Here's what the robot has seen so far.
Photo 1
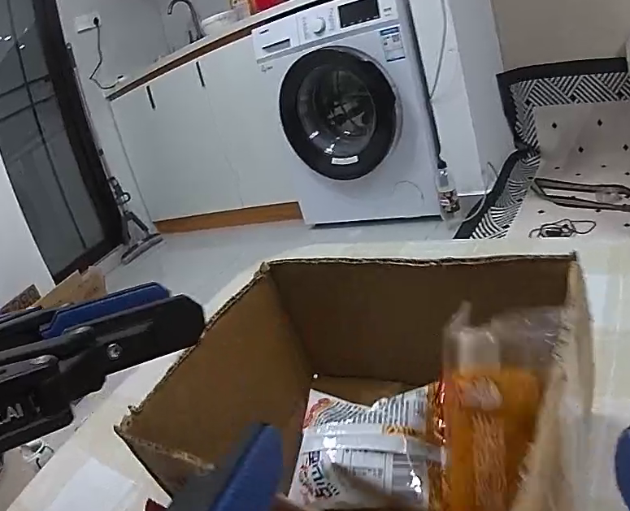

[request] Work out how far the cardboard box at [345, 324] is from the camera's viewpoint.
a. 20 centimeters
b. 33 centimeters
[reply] b
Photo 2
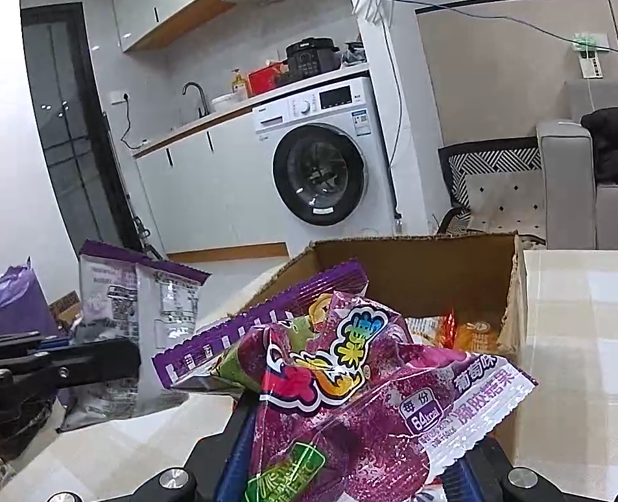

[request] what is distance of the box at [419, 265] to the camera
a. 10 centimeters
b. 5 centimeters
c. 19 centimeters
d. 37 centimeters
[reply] d
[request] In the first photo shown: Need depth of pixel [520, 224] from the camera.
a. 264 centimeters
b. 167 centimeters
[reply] b
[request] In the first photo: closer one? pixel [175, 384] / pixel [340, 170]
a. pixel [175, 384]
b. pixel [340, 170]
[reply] a
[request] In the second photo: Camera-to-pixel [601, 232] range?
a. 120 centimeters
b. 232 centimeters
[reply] a
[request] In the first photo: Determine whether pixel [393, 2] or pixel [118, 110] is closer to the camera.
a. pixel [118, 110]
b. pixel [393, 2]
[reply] b
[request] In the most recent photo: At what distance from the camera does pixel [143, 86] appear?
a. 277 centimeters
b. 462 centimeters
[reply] a
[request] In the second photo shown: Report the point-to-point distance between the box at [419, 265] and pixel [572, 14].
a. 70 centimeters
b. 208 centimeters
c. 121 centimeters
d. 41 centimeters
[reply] b
